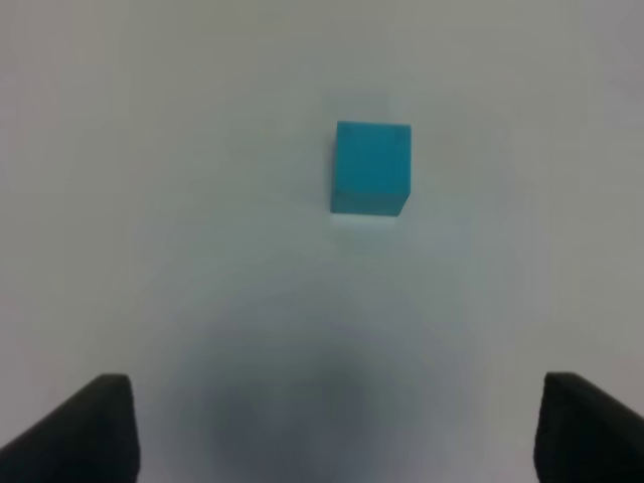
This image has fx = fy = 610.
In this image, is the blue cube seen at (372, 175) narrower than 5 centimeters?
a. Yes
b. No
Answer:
a
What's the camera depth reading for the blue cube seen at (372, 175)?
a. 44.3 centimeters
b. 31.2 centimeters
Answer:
b
